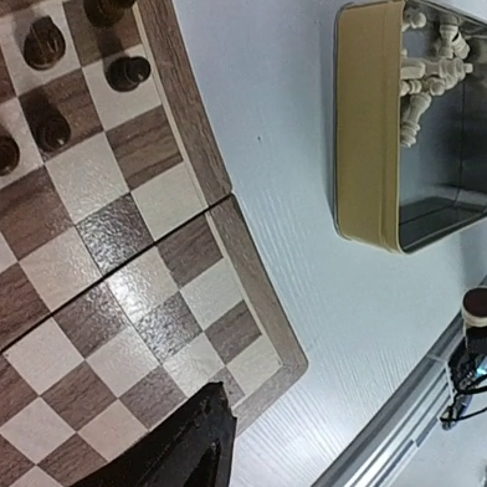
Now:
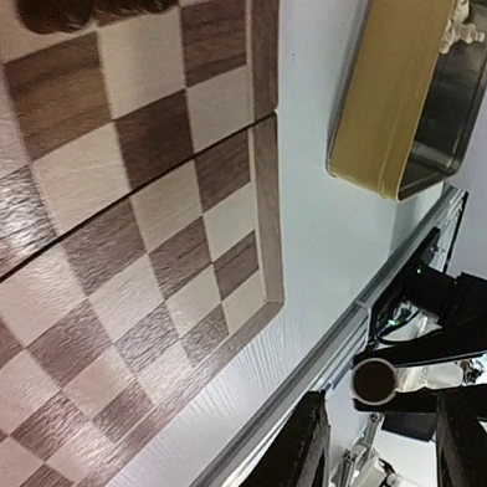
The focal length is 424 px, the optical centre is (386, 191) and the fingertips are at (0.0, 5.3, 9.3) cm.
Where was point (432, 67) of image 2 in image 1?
[410, 115]
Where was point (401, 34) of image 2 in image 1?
[366, 90]
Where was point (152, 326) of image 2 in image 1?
[154, 384]
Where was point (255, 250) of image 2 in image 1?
[251, 317]
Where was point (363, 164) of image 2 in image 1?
[365, 224]
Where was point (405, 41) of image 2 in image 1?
[370, 97]
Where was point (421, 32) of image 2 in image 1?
[382, 84]
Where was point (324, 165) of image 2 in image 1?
[335, 230]
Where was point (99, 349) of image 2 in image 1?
[104, 402]
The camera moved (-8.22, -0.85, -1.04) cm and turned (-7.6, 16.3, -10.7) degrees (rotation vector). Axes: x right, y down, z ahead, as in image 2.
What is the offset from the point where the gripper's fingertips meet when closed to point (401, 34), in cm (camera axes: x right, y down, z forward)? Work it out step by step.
In image 1: (366, 90)
Lens distortion: small
With the camera's turn undone = (366, 90) rotated by (7.6, -16.3, 10.7) degrees = (264, 7)
Parallax in x = 264 − 401 = -137 px
Pixels from centre = 264 − 386 = -122 px
Depth = (focal length × move right − pixels from centre × move ahead) ÷ parallax = (424 × (-8.22) − (-122) × (-1.04)) ÷ (-137) = (-3485.28 − 126.88) ÷ (-137) = -3612.16 ÷ (-137) = 26.4 cm
Right of the camera ≈ 1.0 cm
Down from the camera ≈ -10.3 cm
From the fingertips = (right, down, depth) − fingertips = (1.0, -10.3, 26.4) − (0.0, 5.3, 9.3) = (1.0, -15.6, 17.1) cm
Would the fingertips close on that exact spot? no
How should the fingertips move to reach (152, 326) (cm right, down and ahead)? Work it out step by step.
In image 1: (154, 384)
Lens distortion: too large to triangulate
Depth by eye ≈ 16.0 cm
Right of the camera ≈ -10.2 cm
Down from the camera ≈ 5.9 cm
From the fingertips = (right, down, depth) − fingertips = (-10.2, 5.9, 16.0) − (0.0, 5.3, 9.3) = (-10.2, 0.6, 6.7) cm
Would the fingertips close on that exact spot? no
